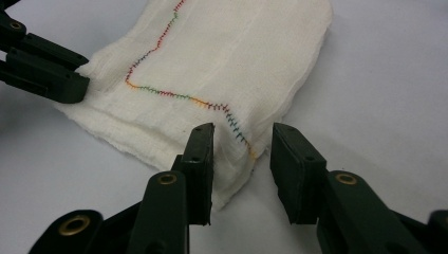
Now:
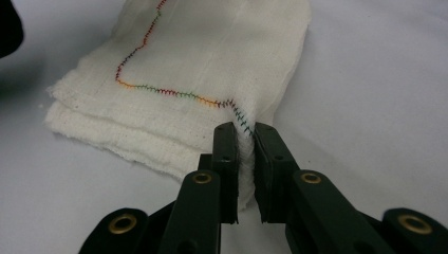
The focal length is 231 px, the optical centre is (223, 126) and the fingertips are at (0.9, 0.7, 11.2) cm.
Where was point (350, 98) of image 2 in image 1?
[383, 99]
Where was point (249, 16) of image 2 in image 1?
[265, 20]
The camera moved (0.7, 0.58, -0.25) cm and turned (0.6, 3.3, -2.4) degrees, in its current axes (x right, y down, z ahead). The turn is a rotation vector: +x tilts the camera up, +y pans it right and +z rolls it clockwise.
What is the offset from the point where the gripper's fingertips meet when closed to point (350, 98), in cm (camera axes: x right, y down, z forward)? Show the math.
Same point in image 1: (383, 99)
Lens distortion: small
Without the rotation = (383, 99) rotated by (-0.6, -3.3, 2.4) degrees = (365, 109)
Parallax in x = 365 - 350 = 15 px
Pixels from centre = 365 - 223 = 142 px
Depth = (focal length * move right - pixels from centre * move ahead) / parallax = (231 * 0.7 - 142 * (-0.25)) / 15 = (161.7 - (-35.5)) / 15 = 197.2 / 15 = 13.1 cm
Right of the camera = (x - centre x) * depth / focal length = (350 - 223) * 13.1 / 231 = 7.2 cm
Down from the camera = (y - centre y) * depth / focal length = (98 - 126) * 13.1 / 231 = -1.6 cm
Offset = (right, down, depth) - fingertips = (7.2, -1.6, 13.1) - (0.9, 0.7, 11.2) = (6.3, -2.3, 1.9) cm
Is that point where the fingertips would close? no
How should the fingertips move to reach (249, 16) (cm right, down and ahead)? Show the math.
Same point in image 1: (265, 20)
Lens distortion: small
Without the rotation = (265, 20) rotated by (-0.6, -3.3, 2.4) degrees = (255, 25)
Parallax in y = 25 - 16 = 9 px, too small to triangulate
Estimated depth ~ 14.9 cm
Right of the camera = (x - centre x) * depth / focal length = (249 - 223) * 14.9 / 231 = 1.7 cm
Down from the camera = (y - centre y) * depth / focal length = (16 - 126) * 14.9 / 231 = -7.1 cm
Offset = (right, down, depth) - fingertips = (1.7, -7.1, 14.9) - (0.9, 0.7, 11.2) = (0.8, -7.8, 3.7) cm
Is that point where the fingertips would close? no
